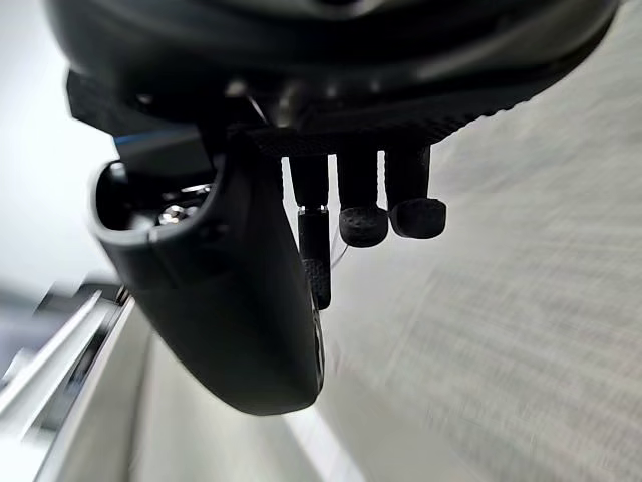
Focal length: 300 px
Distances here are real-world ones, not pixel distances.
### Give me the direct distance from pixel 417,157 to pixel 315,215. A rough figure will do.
Best guess: 0.05 m.

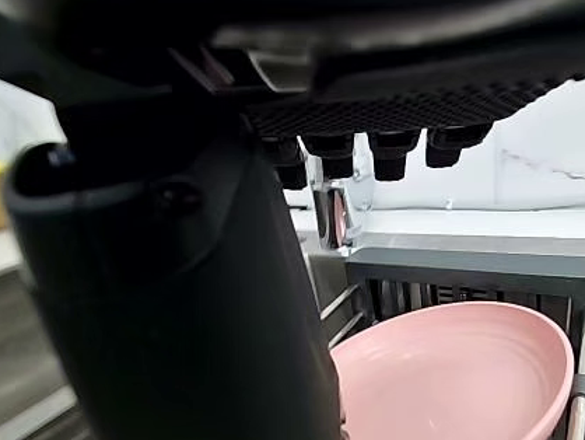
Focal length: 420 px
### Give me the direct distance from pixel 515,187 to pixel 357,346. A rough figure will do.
Best guess: 0.25 m.

